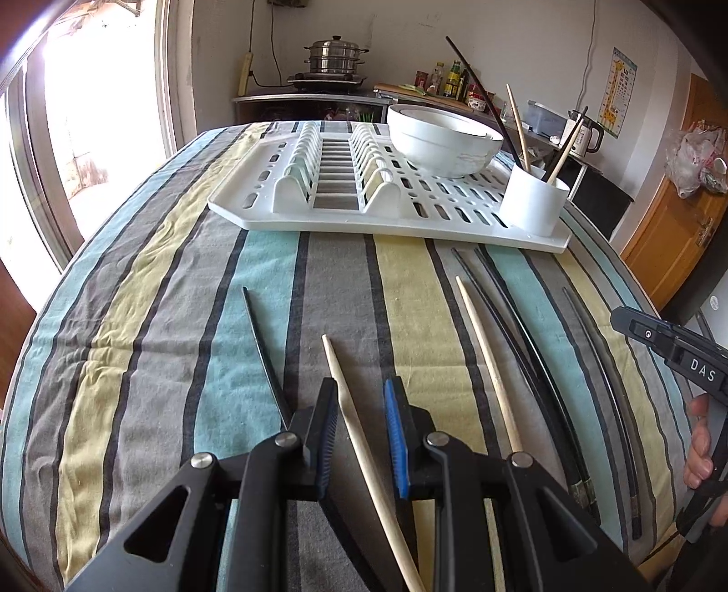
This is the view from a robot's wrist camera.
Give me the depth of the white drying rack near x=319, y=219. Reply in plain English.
The distance from the camera to the white drying rack near x=319, y=219 comes out to 211mm.
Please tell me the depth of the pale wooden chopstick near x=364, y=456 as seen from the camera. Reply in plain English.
Looking through the camera, the pale wooden chopstick near x=364, y=456 is about 114mm away.
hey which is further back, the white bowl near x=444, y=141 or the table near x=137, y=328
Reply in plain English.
Depth comparison of the white bowl near x=444, y=141 and the table near x=137, y=328: the farther is the white bowl.
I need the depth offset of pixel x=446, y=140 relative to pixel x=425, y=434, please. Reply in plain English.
Pixel x=446, y=140 sits deeper in the scene than pixel x=425, y=434, by 172mm.
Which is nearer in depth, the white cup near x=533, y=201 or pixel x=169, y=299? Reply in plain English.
Weighing the white cup near x=533, y=201 against pixel x=169, y=299 for camera distance, the nearer is pixel x=169, y=299.
